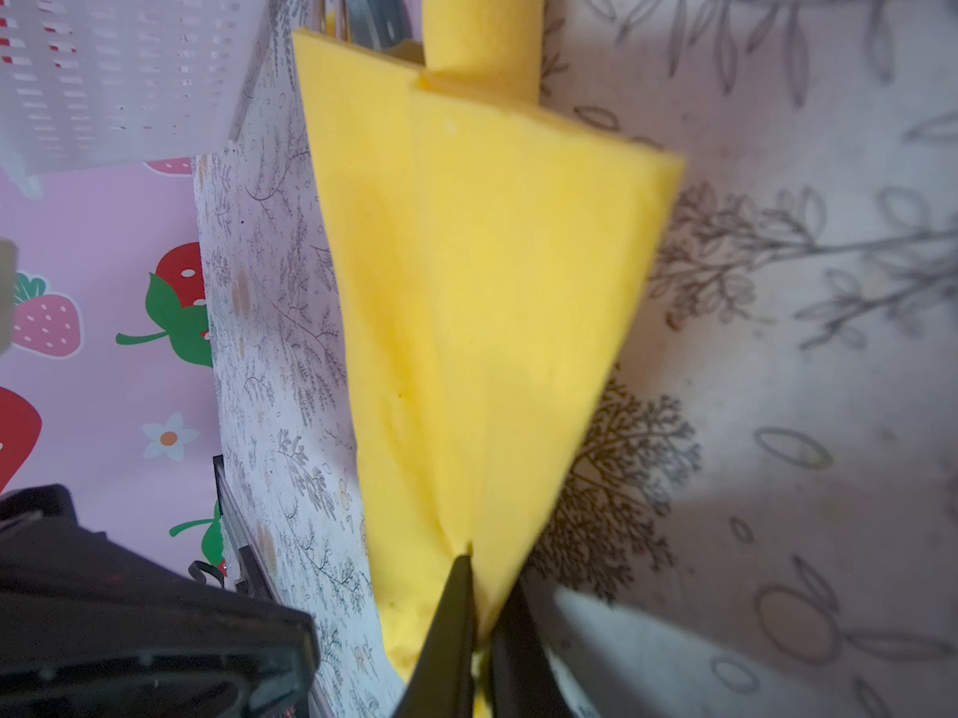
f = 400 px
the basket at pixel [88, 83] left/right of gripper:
Left.
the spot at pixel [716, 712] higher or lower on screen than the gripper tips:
Lower.
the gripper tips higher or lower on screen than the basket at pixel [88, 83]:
Lower.
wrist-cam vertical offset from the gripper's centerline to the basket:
10.7 cm up.
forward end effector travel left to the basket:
15.3 cm.
